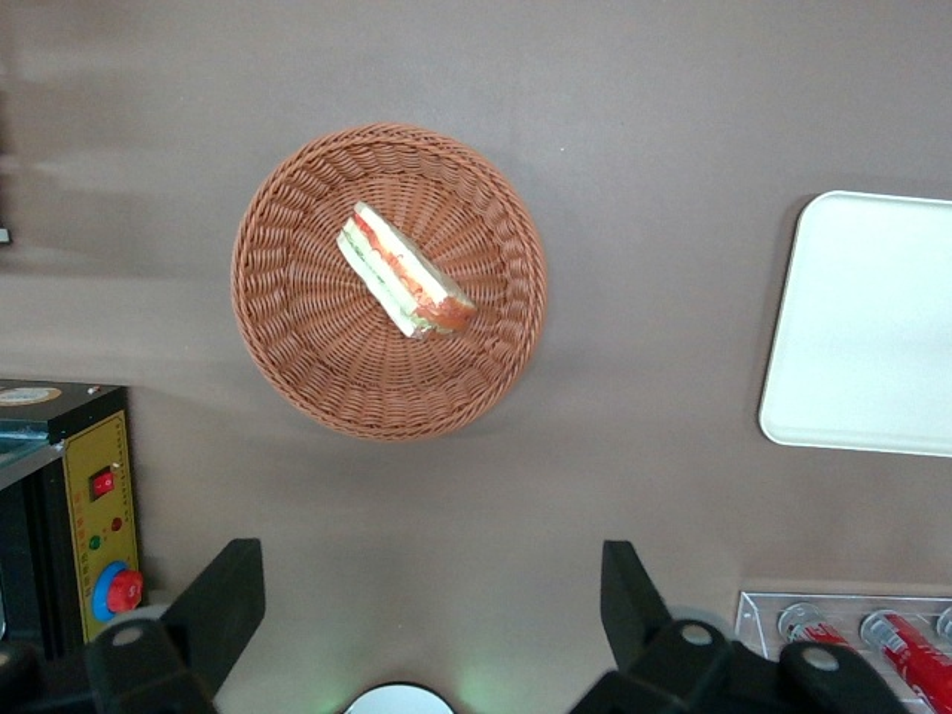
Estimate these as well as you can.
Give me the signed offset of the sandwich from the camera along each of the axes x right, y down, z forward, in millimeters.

(-63, -78, 483)

